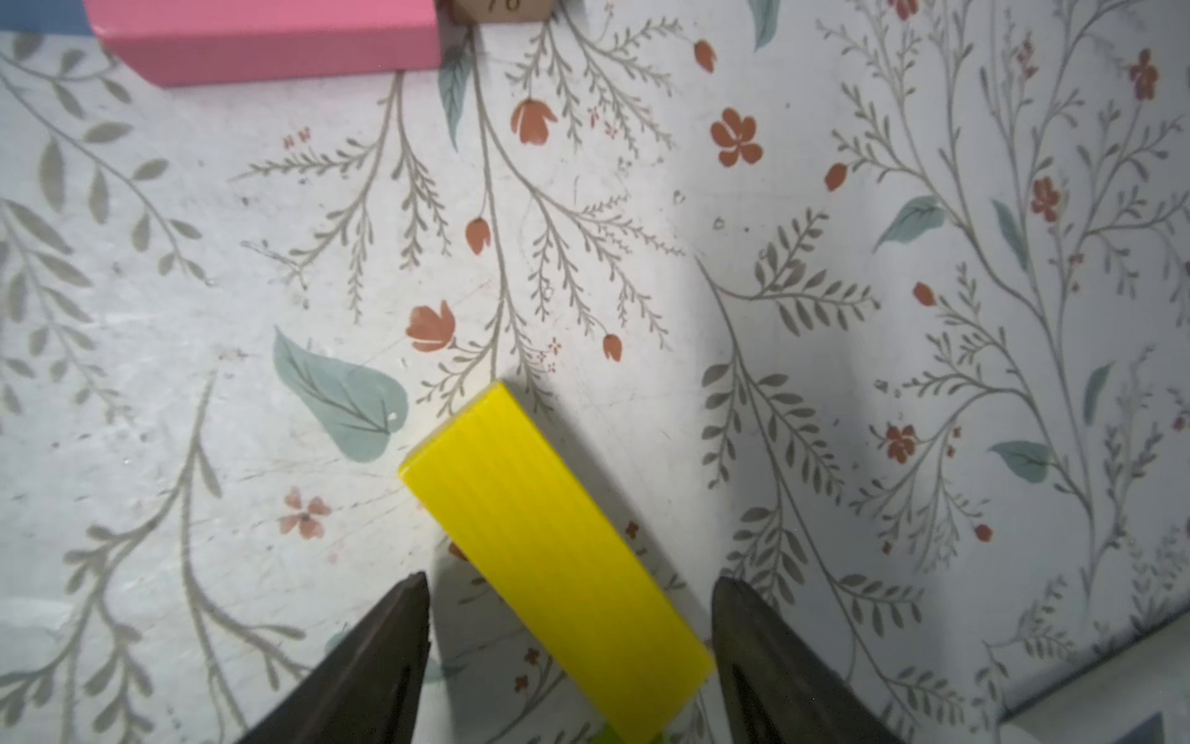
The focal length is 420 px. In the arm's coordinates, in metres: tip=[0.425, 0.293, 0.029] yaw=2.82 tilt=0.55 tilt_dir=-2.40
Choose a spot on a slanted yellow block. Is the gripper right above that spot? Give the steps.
Slanted yellow block: at (553, 553)
Going straight down, the gripper lands at: (575, 595)
Offset right in the picture: about -0.005 m
Offset up in the picture: about 0.010 m
Picture right, in the arm's axes = (cos(yaw), sin(yaw)) = (cos(2.82), sin(2.82)) = (-0.949, 0.316)
Picture up, in the arm's axes = (-sin(yaw), cos(yaw)) = (-0.316, -0.949)
Move = offset right * picture right + offset up * picture up = -0.005 * (-0.949, 0.316) + 0.010 * (-0.316, -0.949) = (0.002, -0.011) m
Goal = tip + move = (0.425, 0.293) + (0.002, -0.011) = (0.427, 0.282) m
Distance to move = sqrt(0.002^2 + (-0.011)^2) = 0.011 m
Lined up (within 0.02 m)? 0.011 < 0.02, so yes
